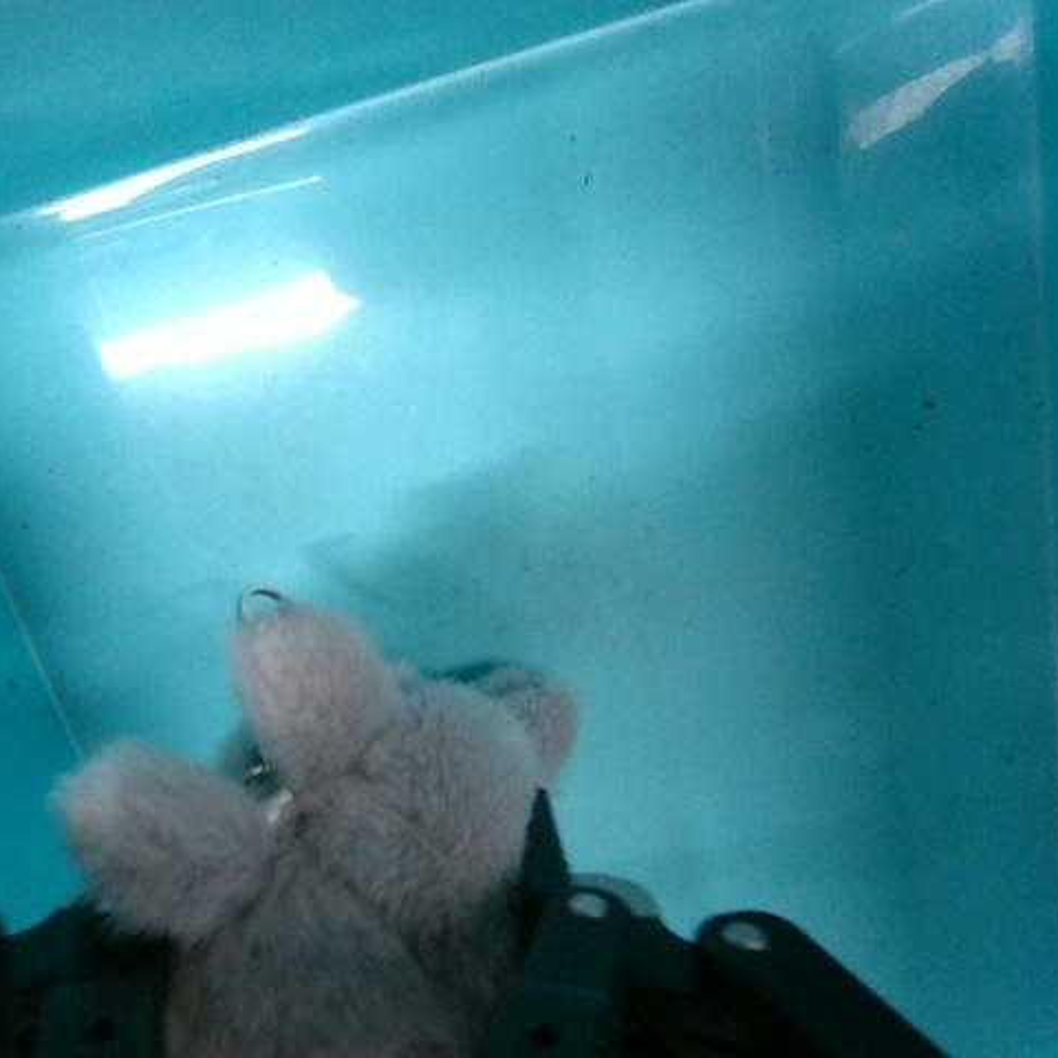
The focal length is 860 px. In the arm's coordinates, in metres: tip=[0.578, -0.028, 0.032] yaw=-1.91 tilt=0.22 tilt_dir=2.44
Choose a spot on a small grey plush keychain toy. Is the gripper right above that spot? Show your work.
Small grey plush keychain toy: pixel (342, 818)
Where the gripper would land: (393, 759)
Gap right in the image ≈ 0.001 m
Gap up in the image ≈ 0.029 m (measured parallel to the ground, though from here the point appears below the landing spot)
Image right, in the arm's axes = (cos(yaw), sin(yaw)) = (cos(-1.91), sin(-1.91)) = (-0.333, -0.943)
Image up, in the arm's axes = (-sin(yaw), cos(yaw)) = (0.943, -0.333)
Move = gap right * image right + gap up * image up = 0.001 * (-0.333, -0.943) + 0.029 * (0.943, -0.333) = (0.027, -0.011) m
Goal = tip + move = (0.578, -0.028) + (0.027, -0.011) = (0.605, -0.039) m
Distance to move = sqrt(0.027^2 + (-0.011)^2) = 0.029 m
Lined up (within 0.02 m)? 0.029 >= 0.02, so no
